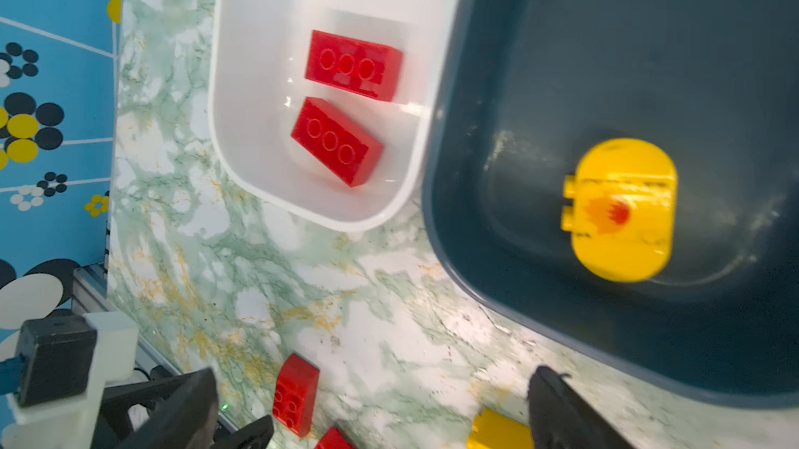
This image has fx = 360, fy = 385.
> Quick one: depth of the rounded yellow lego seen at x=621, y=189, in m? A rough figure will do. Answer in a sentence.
Along the camera's viewing axis, the rounded yellow lego seen at x=621, y=189 is 0.17 meters out.
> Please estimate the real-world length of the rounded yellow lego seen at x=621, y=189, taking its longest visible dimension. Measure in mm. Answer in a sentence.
Measured along its longest side, the rounded yellow lego seen at x=621, y=189 is about 64 millimeters.
